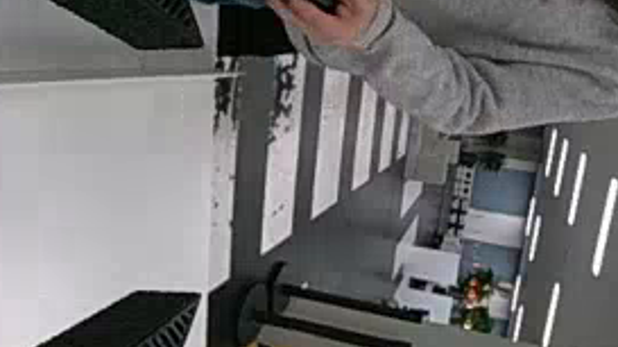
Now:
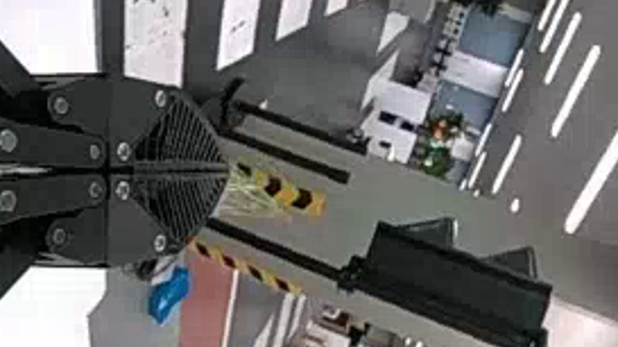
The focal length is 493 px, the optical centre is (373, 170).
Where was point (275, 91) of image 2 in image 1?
[314, 270]
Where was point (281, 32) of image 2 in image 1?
[315, 212]
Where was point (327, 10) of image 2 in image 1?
[353, 184]
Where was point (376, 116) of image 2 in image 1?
[407, 284]
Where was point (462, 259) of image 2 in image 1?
out of view
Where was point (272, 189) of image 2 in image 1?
out of view
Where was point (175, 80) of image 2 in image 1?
[224, 270]
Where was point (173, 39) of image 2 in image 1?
[222, 230]
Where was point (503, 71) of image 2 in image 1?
[520, 221]
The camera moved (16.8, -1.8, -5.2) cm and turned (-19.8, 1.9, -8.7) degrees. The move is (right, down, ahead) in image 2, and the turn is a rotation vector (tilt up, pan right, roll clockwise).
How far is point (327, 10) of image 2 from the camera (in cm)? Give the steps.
Same point in image 1: (353, 184)
Lens distortion: small
Corrected for the turn = (353, 184) rotated by (19.8, -1.9, 8.7) degrees = (347, 4)
Parallax in x = 347 - 327 = 20 px
Pixels from centre = 347 - 373 = -26 px
Depth = (focal length * move right - pixels from centre * move ahead) / parallax = (493 * 16.8 - (-26) * (-5.2)) / 20 = (8282.4 - 135.2) / 20 = 8147.2 / 20 = 407.4 cm
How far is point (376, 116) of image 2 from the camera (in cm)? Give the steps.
Same point in image 1: (407, 284)
Lens distortion: small
Corrected for the turn = (407, 284) rotated by (19.8, -1.9, 8.7) degrees = (386, 114)
Parallax in x = 386 - 376 = 10 px
Pixels from centre = 386 - 373 = 13 px
Depth = (focal length * move right - pixels from centre * move ahead) / parallax = (493 * 16.8 - 13 * (-5.2)) / 10 = (8282.4 - (-67.6)) / 10 = 8350 / 10 = 835.0 cm
